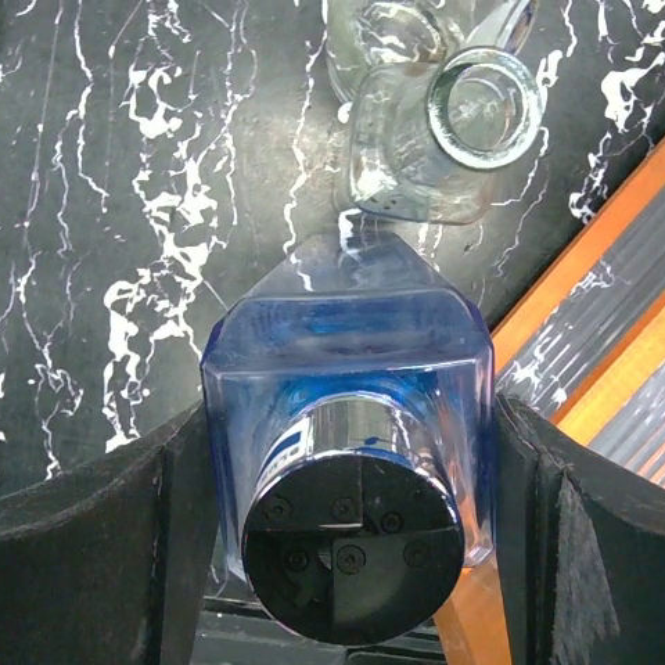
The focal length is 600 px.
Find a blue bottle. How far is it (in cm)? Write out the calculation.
Position in the image: (347, 360)
Edges: (214, 455), (492, 422)
Size in pixels = √((492 − 214)² + (455 − 422)²) = 280 px
Physical size ≈ 6.0 cm
Depth = focal length × physical size / size in pixels = 600 × 6.0 / 280 = 12.9 cm
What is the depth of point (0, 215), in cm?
36.8
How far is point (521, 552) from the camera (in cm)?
11.1
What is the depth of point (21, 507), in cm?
7.8
